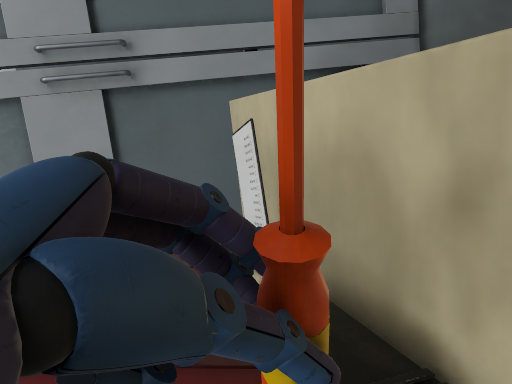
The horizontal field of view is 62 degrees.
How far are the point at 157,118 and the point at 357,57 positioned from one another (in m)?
0.660

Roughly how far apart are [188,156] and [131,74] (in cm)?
28.4

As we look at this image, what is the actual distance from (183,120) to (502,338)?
1.115m

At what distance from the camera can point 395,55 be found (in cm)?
139.9

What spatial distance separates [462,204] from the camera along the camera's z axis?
301mm

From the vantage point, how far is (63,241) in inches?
3.48

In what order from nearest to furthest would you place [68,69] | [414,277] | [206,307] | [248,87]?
[206,307], [414,277], [68,69], [248,87]

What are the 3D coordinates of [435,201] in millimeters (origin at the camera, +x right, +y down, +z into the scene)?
(139, 7, 330)

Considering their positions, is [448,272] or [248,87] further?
[248,87]

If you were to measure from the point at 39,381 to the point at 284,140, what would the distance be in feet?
0.626

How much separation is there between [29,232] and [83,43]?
3.881 feet

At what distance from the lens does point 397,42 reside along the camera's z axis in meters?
1.393

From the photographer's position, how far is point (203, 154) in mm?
1314

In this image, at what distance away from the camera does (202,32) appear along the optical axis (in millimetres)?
1238

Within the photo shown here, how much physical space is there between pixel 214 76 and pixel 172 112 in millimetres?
164

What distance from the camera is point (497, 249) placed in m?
0.276

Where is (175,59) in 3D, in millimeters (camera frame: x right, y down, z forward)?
(-232, -382, 1231)

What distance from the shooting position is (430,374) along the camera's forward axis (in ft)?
1.163

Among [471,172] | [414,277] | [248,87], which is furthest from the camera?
[248,87]

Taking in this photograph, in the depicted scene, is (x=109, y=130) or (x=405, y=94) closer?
(x=405, y=94)

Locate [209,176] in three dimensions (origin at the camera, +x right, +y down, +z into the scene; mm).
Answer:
(-145, -48, 1330)

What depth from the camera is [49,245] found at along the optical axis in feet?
0.282

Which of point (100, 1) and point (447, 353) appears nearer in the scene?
point (447, 353)
